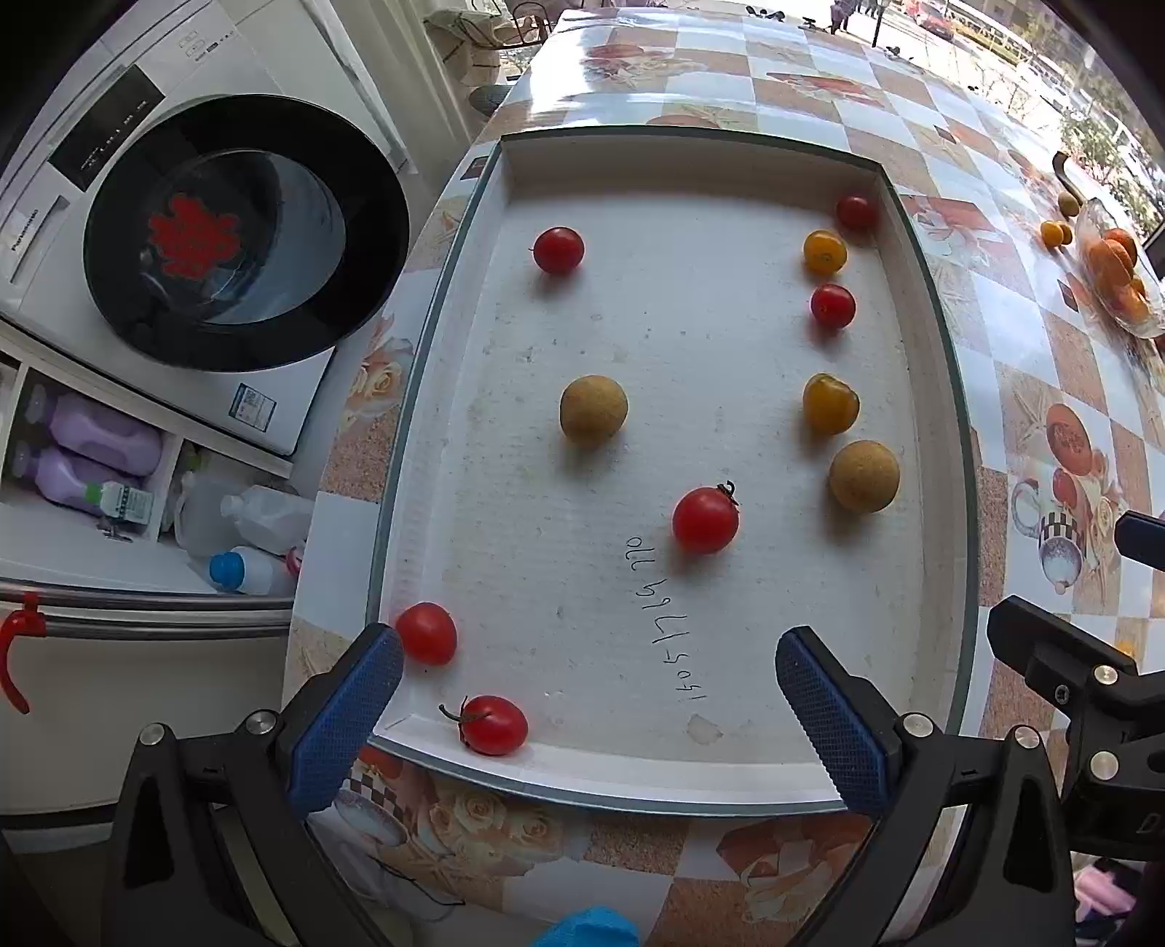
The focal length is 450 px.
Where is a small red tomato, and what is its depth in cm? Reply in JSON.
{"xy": [705, 521], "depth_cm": 14.0}
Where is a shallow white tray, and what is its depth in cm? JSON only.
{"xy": [645, 685], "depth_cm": 15.0}
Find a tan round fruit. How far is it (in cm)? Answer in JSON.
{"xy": [863, 471], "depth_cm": 13.2}
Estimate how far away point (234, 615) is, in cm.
36.4
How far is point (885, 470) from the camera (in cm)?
13.0
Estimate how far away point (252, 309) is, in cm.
53.7
